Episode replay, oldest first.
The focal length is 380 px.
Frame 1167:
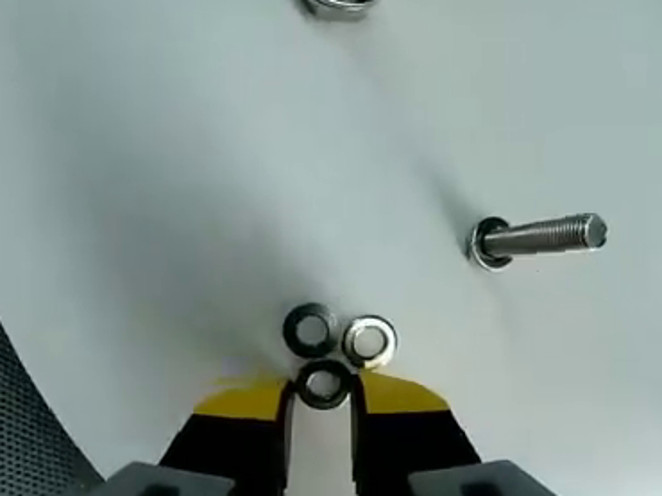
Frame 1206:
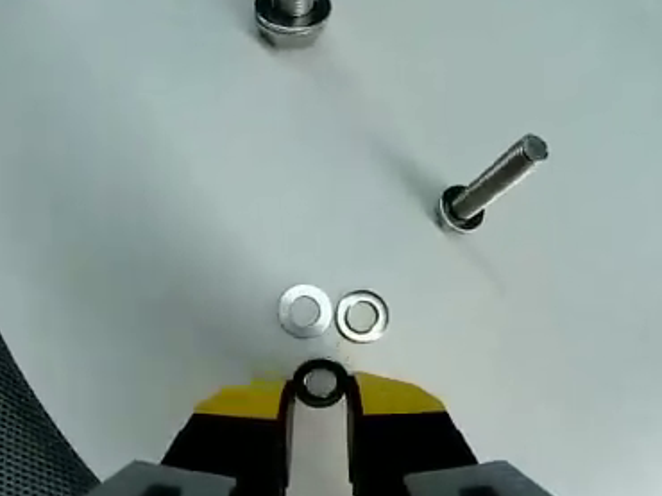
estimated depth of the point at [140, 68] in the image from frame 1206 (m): 0.148
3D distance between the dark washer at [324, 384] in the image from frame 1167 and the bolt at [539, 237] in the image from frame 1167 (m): 0.084
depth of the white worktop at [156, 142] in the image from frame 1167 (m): 0.122
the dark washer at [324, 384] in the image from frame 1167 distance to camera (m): 0.126
